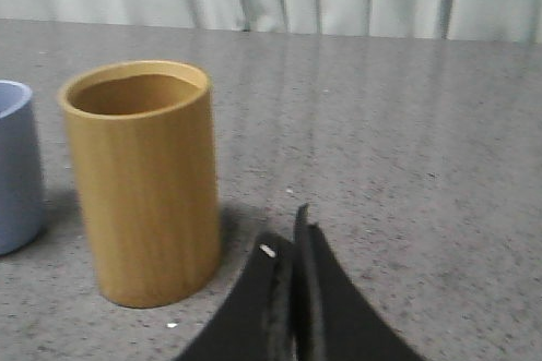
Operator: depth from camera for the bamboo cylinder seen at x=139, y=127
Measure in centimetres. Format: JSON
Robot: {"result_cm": 27.0}
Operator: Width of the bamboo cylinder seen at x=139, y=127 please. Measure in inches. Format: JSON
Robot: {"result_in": 3.0}
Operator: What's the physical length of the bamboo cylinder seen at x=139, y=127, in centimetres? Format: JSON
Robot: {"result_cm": 14.8}
